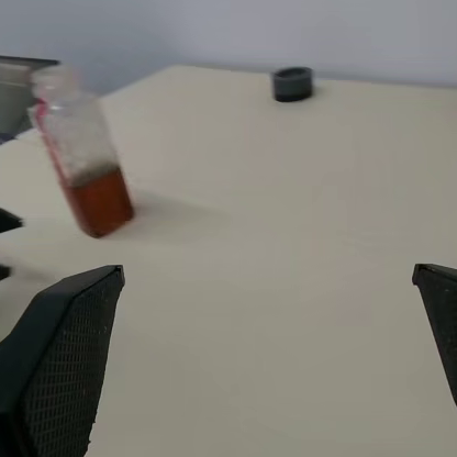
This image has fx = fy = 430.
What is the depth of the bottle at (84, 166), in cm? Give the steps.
Real span ≈ 15.6 cm
Edge pixels: (50, 67), (108, 233)
Apparent span = √((108 − 50)² + (233 − 67)²) = 176 px
Distance = focal length × real span ÷ apparent span = 430 × 15.6 ÷ 176 = 38.1 cm
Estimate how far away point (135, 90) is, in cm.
80.4
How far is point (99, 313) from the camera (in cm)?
8.5
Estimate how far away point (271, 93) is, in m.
0.68
